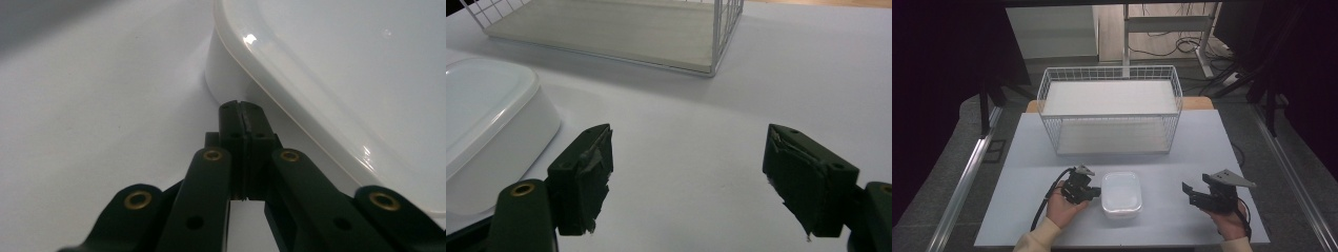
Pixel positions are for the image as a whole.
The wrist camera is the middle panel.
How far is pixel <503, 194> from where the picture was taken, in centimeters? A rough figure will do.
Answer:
6 centimeters
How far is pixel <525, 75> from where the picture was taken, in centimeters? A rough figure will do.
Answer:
19 centimeters
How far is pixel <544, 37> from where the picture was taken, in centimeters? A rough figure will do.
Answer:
34 centimeters
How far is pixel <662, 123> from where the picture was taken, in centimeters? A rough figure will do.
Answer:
23 centimeters
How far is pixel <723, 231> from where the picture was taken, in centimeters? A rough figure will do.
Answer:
16 centimeters
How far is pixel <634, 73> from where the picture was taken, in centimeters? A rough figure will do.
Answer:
28 centimeters
